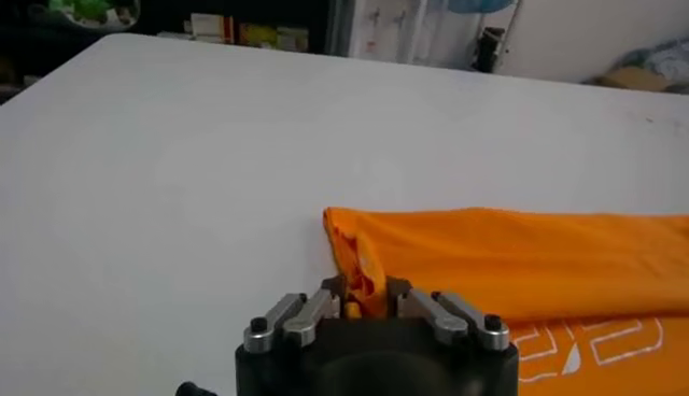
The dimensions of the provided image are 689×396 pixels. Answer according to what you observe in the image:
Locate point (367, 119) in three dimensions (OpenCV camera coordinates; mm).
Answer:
(24, -98, 427)

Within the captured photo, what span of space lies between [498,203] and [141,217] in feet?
0.98

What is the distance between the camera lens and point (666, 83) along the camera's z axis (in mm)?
1932

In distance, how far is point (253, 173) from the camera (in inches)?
12.26

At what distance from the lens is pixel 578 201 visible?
0.35 metres

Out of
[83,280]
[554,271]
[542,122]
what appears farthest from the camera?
[542,122]

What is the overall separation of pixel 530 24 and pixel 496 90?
1715 millimetres

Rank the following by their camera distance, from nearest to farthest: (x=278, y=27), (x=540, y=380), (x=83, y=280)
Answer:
(x=83, y=280) < (x=540, y=380) < (x=278, y=27)

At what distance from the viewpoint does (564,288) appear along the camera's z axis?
25.9cm

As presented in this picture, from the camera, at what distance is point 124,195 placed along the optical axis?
267 mm

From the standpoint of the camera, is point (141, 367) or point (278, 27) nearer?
point (141, 367)

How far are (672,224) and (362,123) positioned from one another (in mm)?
322

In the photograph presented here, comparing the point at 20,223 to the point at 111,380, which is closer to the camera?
the point at 111,380

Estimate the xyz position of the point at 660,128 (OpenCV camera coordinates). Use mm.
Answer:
(498, -115, 557)

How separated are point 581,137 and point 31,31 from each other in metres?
1.87

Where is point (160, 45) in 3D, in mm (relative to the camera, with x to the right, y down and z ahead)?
(-282, -234, 528)

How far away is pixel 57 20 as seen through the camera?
1.38 meters

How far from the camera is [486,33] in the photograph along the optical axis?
1.81 m

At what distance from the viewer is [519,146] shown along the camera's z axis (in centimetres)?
43.1

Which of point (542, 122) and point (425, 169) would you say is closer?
point (425, 169)

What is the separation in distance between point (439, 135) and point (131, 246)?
13.22 inches

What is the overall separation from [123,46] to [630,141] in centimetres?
73.8

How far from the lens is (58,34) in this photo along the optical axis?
137.6 centimetres
